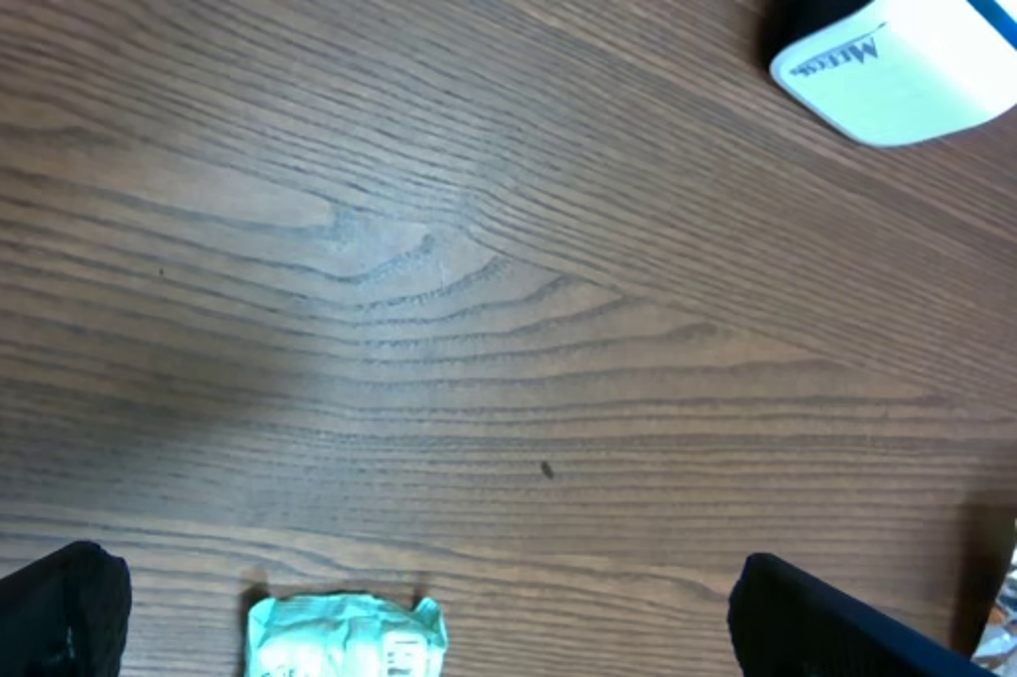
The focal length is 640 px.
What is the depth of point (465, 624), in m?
0.279
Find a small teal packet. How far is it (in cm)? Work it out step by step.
Position in the image: (343, 652)
Endpoints: (246, 651), (445, 651)
Apparent size = 445 - 246 = 199 px
Physical size ≈ 7.6 cm
Depth = focal length * physical size / apparent size = 640 * 7.6 / 199 = 24.4 cm
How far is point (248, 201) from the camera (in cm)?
21.8
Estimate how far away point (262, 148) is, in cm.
21.7
